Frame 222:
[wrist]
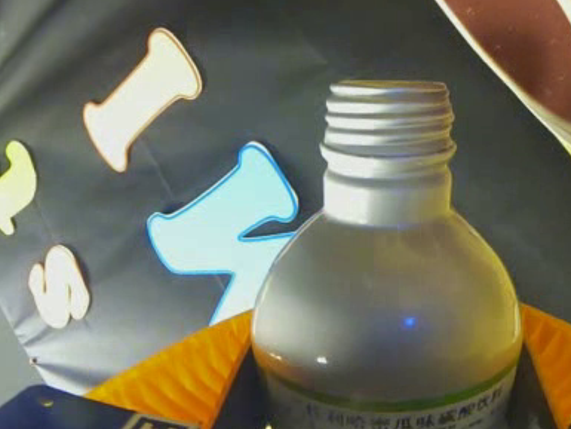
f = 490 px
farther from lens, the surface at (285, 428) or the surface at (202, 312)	surface at (202, 312)
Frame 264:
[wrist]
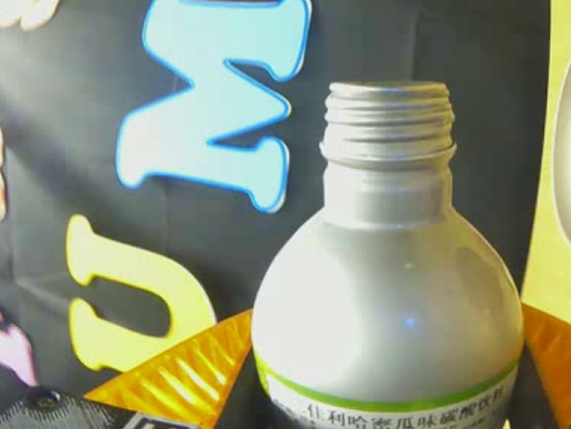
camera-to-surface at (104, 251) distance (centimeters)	77.4
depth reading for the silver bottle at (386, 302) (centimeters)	9.5
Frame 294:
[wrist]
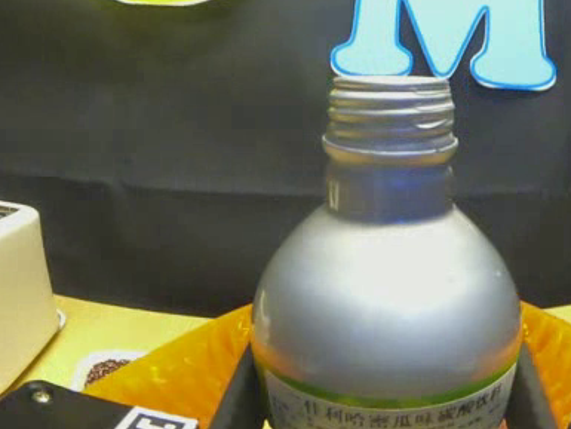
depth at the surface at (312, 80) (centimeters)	57.1
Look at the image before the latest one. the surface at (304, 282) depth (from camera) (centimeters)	10.4
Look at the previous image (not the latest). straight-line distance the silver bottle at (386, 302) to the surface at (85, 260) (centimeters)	79.2
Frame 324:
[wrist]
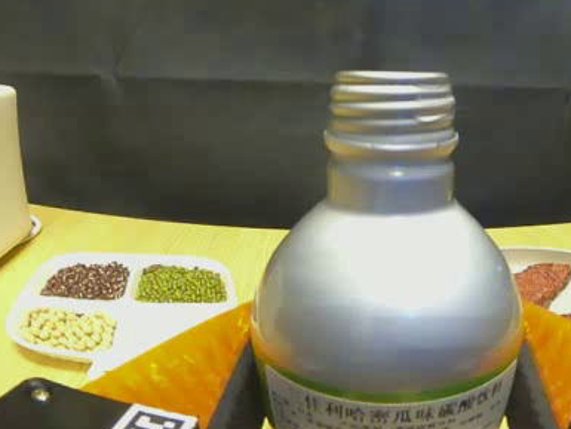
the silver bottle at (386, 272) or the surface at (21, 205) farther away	surface at (21, 205)
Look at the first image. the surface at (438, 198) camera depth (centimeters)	10.0
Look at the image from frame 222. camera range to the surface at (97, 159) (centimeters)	89.3
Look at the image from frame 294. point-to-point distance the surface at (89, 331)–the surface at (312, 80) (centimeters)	43.1
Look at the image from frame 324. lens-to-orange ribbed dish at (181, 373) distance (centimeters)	11.3
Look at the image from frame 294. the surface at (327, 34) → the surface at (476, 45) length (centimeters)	20.1
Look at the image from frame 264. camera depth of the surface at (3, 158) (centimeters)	85.4
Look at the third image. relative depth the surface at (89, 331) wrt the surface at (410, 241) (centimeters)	40.4
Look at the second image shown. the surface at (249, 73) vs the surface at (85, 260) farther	surface at (85, 260)
